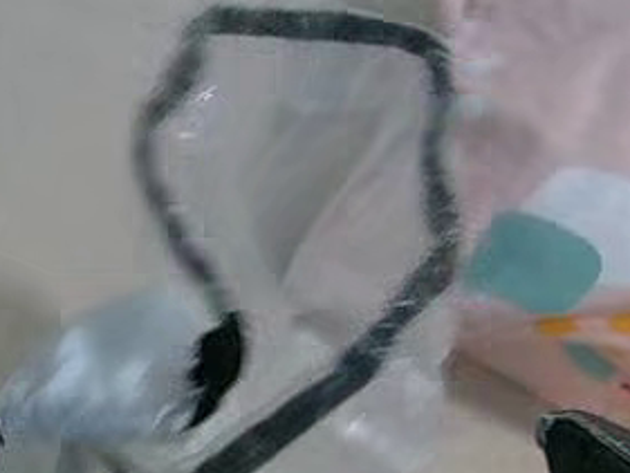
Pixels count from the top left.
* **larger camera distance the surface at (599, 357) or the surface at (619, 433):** The surface at (599, 357).
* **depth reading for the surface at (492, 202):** 36.7 centimetres.
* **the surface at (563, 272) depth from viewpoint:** 36.0 centimetres.
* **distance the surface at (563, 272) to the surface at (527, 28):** 10.4 centimetres.
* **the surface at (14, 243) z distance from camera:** 39.5 centimetres.
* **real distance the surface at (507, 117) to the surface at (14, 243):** 21.3 centimetres.
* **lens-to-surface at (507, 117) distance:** 37.7 centimetres.
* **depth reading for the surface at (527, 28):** 39.4 centimetres.
